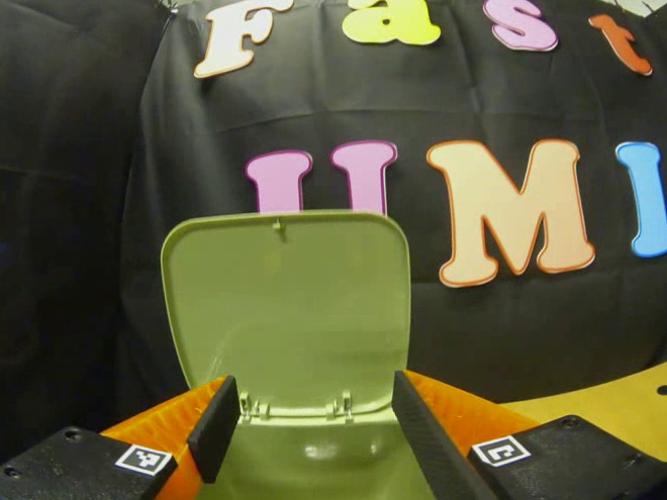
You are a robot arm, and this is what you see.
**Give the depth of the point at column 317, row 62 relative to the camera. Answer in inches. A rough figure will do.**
23 in.

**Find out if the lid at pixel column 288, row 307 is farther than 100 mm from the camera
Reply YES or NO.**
YES.

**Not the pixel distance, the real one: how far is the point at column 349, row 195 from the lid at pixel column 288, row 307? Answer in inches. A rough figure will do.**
16 in.

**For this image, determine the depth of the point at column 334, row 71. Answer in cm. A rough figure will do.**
59 cm.

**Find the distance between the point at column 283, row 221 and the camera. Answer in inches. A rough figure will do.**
9 in.

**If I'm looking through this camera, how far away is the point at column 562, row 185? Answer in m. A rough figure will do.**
0.51 m.

